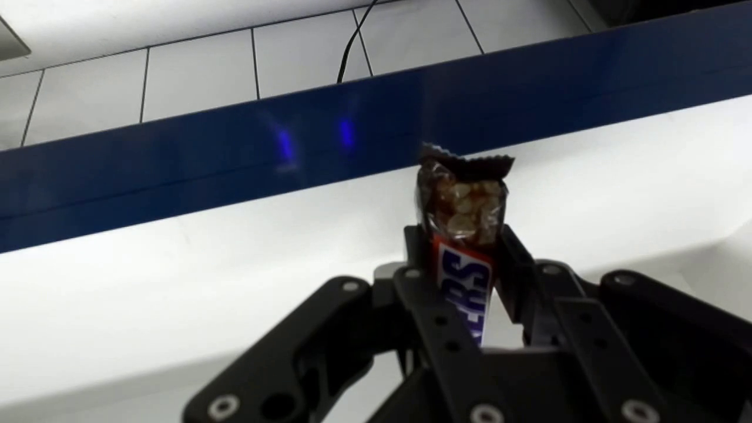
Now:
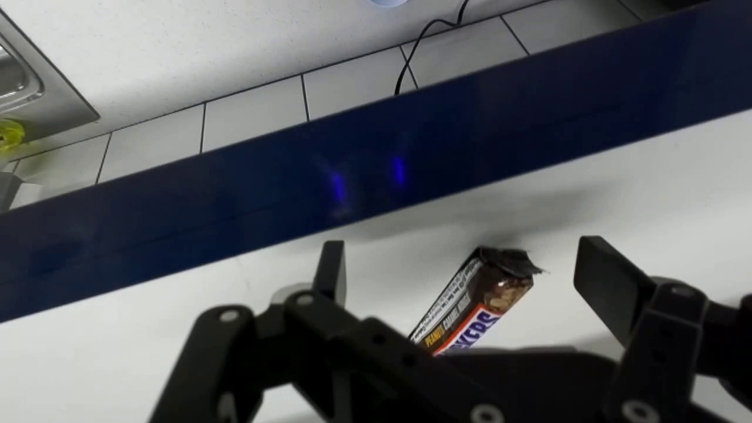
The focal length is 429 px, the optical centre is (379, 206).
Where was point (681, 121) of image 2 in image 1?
[539, 133]
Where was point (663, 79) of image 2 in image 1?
[535, 96]
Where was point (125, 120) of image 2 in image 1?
[59, 58]
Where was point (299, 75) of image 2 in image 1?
[249, 29]
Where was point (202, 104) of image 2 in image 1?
[145, 49]
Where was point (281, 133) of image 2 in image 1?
[222, 109]
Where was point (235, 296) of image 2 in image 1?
[176, 249]
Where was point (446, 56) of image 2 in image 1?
[396, 26]
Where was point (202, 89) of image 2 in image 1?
[145, 32]
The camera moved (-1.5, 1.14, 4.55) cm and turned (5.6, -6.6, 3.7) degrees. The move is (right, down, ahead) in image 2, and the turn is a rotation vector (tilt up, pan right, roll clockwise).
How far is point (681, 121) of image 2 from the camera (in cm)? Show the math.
Match in image 1: (539, 133)
Lens distortion: small
With the camera's turn undone = (539, 133) rotated by (-5.6, 6.6, -3.7) degrees = (591, 161)
Parallax in x = 591 - 681 = -90 px
Pixels from centre = 591 - 379 = 212 px
Depth = (focal length * move right - pixels from centre * move ahead) / parallax = (429 * (-1.5) - 212 * 4.55) / (-90) = (-643.5 - 964.6) / (-90) = -1608.1 / (-90) = 17.9 cm
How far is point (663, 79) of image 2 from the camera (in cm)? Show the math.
Match in image 1: (535, 96)
Lens distortion: small
With the camera's turn undone = (535, 96) rotated by (-5.6, 6.6, -3.7) degrees = (583, 124)
Parallax in x = 583 - 663 = -80 px
Pixels from centre = 583 - 379 = 204 px
Depth = (focal length * move right - pixels from centre * move ahead) / parallax = (429 * (-1.5) - 204 * 4.55) / (-80) = (-643.5 - 928.2) / (-80) = -1571.7 / (-80) = 19.6 cm
